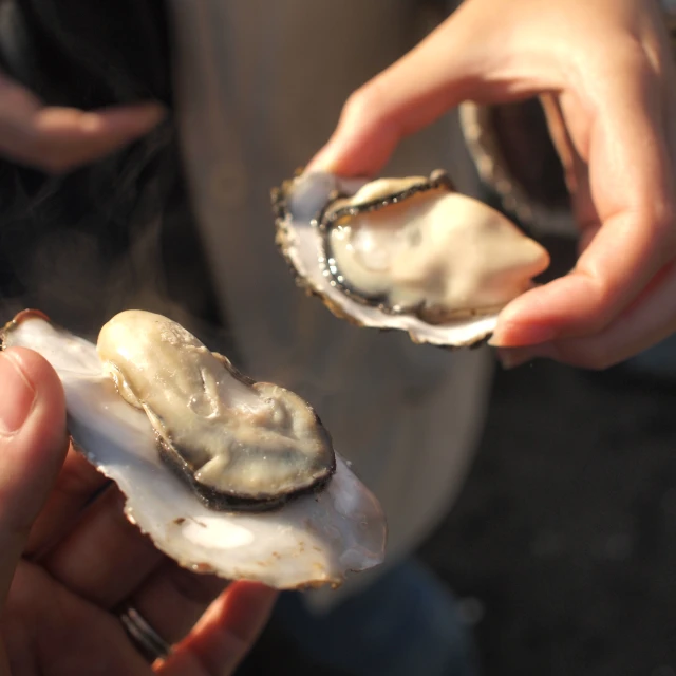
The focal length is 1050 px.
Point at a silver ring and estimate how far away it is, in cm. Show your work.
Pixel: (144, 635)
Endpoints: (121, 609), (164, 658)
Size in pixels = sqrt((164 - 121)^2 + (658 - 609)^2) = 65 px
Real size: about 1.9 cm
Depth = focal length * real size / size in pixels = 1050 * 1.9 / 65 = 30.7 cm
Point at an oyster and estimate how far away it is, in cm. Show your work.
Pixel: (404, 254)
Endpoints: (277, 218), (528, 287)
Size in pixels = sqrt((528 - 277)^2 + (287 - 218)^2) = 260 px
Real size: about 7.3 cm
Depth = focal length * real size / size in pixels = 1050 * 7.3 / 260 = 29.5 cm
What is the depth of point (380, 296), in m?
0.290
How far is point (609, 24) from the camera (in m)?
0.293
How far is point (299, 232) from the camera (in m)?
0.300
